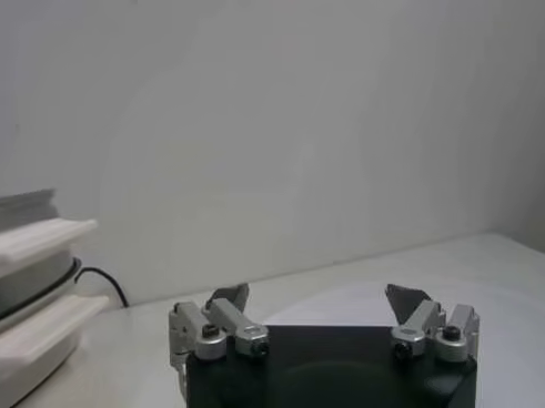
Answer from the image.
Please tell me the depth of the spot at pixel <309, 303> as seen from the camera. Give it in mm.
471 mm from the camera.
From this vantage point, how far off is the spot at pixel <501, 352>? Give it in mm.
Somewhere near 311 mm.
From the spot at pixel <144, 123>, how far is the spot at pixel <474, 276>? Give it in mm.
It's about 530 mm.
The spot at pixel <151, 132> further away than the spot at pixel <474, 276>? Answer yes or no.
Yes.
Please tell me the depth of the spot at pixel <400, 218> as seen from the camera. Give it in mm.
I'd estimate 588 mm.
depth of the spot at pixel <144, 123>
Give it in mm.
I'd say 584 mm.
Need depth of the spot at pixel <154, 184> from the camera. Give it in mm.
I'd estimate 598 mm.
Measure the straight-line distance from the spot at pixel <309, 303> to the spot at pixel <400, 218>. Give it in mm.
I get 227 mm.
